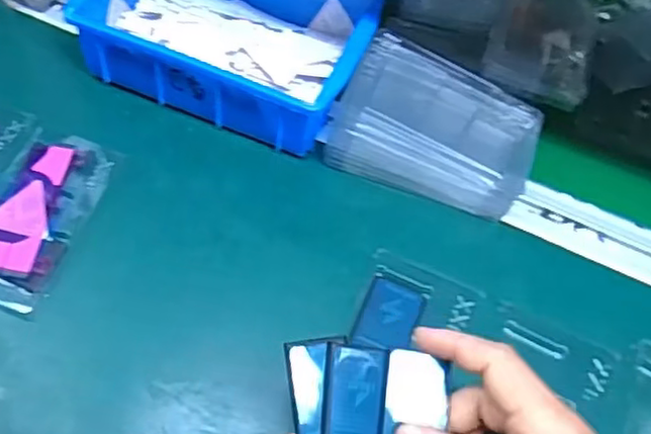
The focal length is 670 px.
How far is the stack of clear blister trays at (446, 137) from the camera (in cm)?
46.5
